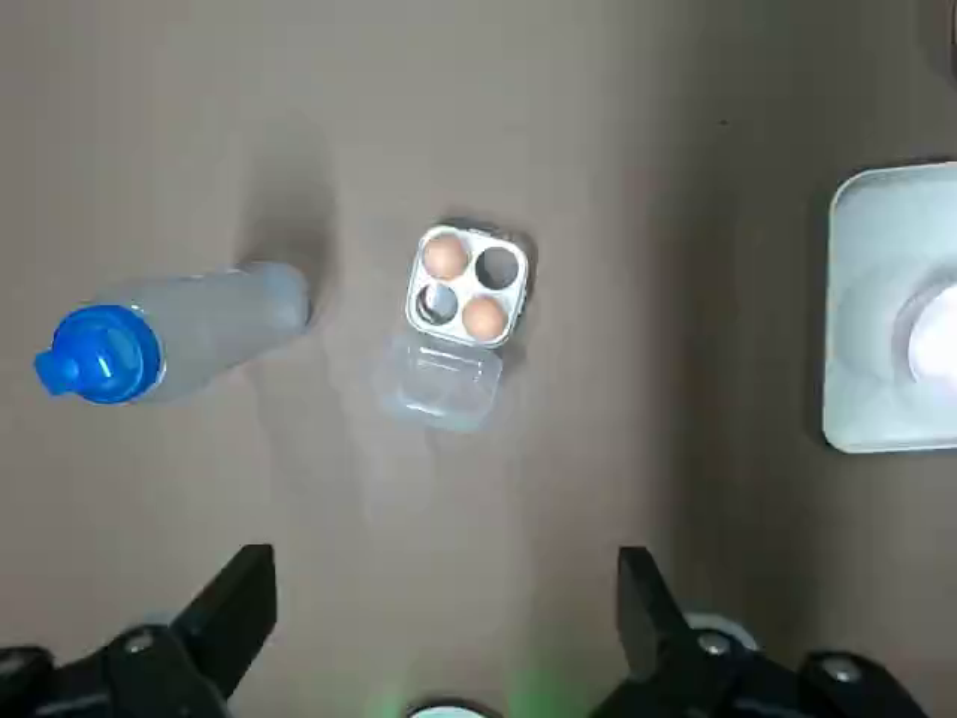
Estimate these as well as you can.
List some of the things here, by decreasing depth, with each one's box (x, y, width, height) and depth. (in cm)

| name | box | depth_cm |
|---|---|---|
| small egg carton | [405, 223, 124, 126] | 56.2 |
| brown egg | [462, 296, 45, 45] | 53.9 |
| white plastic tray | [405, 224, 124, 125] | 53.7 |
| white plastic tray | [822, 163, 135, 290] | 52.7 |
| brown egg | [423, 233, 45, 47] | 52.0 |
| clear bottle blue cap | [34, 305, 127, 99] | 34.8 |

